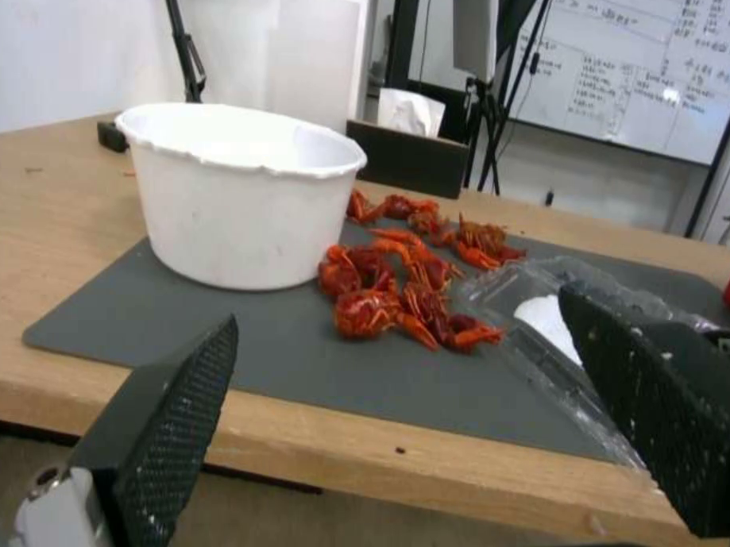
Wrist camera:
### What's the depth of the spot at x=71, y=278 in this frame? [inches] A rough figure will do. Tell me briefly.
The spot at x=71, y=278 has a depth from the camera of 12 in.

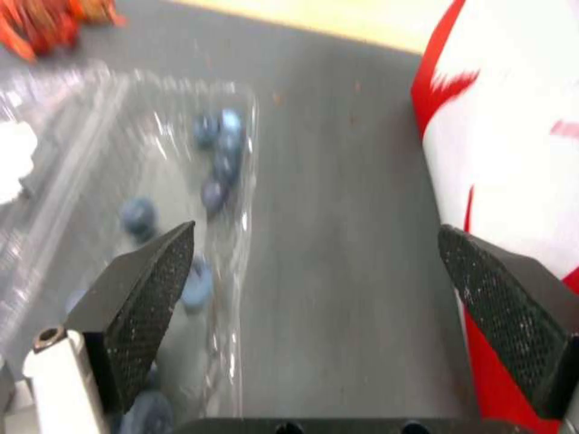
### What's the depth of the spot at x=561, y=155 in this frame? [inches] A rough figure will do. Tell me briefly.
The spot at x=561, y=155 has a depth from the camera of 4 in.

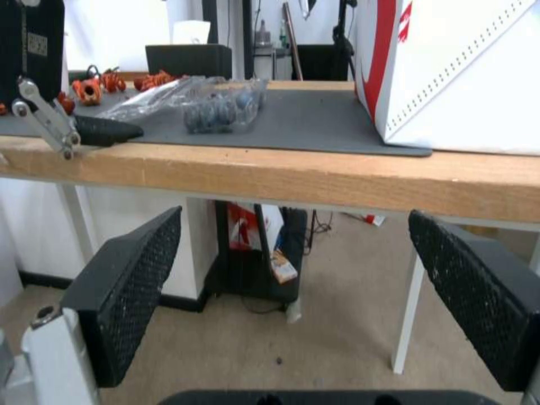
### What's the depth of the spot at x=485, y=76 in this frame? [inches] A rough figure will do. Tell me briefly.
The spot at x=485, y=76 has a depth from the camera of 8 in.

